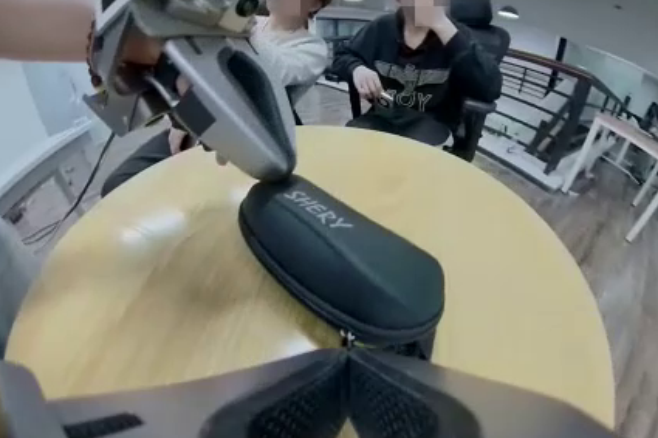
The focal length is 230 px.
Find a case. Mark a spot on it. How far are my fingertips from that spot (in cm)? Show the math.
Where the fingertips would meet: pixel (331, 343), depth ≈ 10.7 cm
Case: pixel (341, 249), depth ≈ 12.6 cm
Ahead = object depth - fingertip depth = 12.6 - 10.7 = 1.9 cm
Right of the fingertips ≈ 0.4 cm
Down from the fingertips ≈ -4.4 cm
Distance = √(ahead² + right² + down²) = √(1.9² + 0.4² + (-4.4)²) = 4.8 cm
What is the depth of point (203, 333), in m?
0.13
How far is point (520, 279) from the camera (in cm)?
16.7
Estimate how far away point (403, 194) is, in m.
0.25
